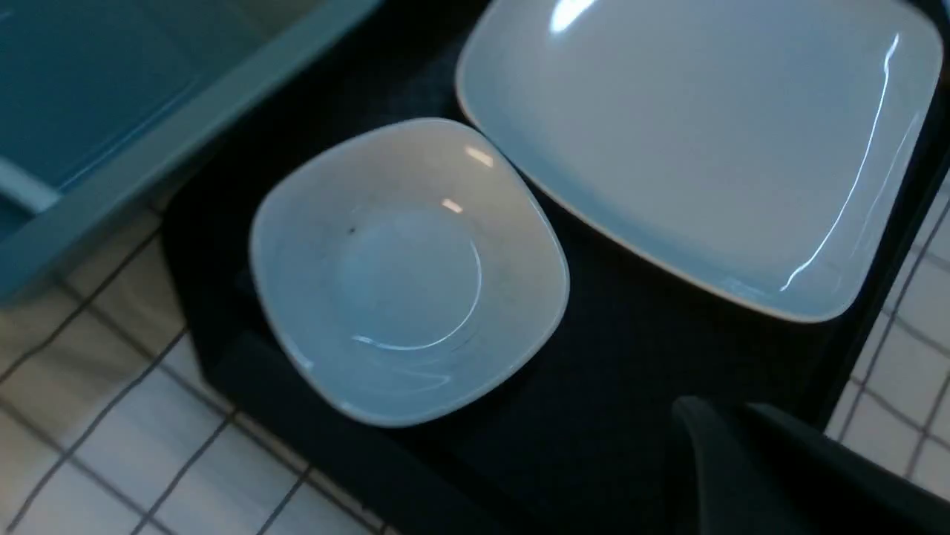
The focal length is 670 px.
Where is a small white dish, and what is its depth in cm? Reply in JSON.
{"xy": [410, 266], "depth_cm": 30.7}
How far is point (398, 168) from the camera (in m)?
0.300
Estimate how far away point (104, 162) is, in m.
0.304
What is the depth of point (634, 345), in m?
0.316
